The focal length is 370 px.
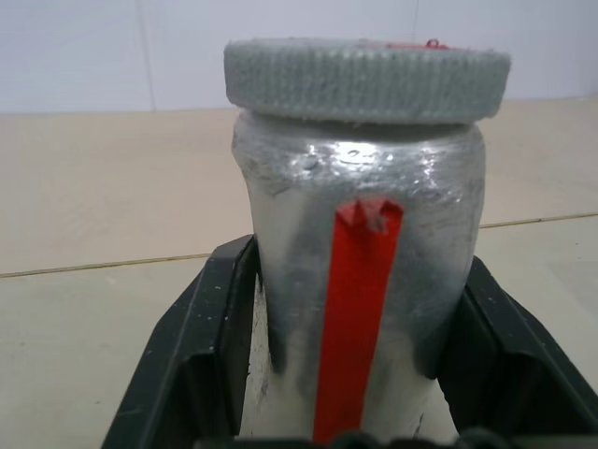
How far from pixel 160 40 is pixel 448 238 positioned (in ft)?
1.61

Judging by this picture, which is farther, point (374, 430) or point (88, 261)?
point (88, 261)

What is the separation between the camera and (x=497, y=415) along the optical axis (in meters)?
0.06

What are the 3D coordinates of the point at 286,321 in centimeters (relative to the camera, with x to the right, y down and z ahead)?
(-0.2, 1.8, 6.8)

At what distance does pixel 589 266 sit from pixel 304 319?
0.655 ft

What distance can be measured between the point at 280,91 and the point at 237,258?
37 mm

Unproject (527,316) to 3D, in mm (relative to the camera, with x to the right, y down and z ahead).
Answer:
(41, 16, 66)

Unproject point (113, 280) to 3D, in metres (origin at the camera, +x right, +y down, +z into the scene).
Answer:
(-0.084, 0.024, 0.166)

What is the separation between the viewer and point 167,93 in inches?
18.68

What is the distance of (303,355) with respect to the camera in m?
0.07

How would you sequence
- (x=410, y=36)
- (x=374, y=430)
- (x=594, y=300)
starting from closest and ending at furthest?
1. (x=374, y=430)
2. (x=594, y=300)
3. (x=410, y=36)

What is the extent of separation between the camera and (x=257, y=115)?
6.2 centimetres

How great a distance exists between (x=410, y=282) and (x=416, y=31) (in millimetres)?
549

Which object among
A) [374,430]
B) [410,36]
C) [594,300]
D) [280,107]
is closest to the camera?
[280,107]

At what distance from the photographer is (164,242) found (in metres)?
0.19

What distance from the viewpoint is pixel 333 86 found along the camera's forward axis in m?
0.05

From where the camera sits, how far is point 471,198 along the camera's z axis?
0.06 m

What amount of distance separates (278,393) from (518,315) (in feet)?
0.16

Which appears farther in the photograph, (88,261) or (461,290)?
(88,261)

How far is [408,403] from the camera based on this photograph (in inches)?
2.99

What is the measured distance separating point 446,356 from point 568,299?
0.14m

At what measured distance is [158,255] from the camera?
0.600 feet

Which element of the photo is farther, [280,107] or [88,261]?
[88,261]
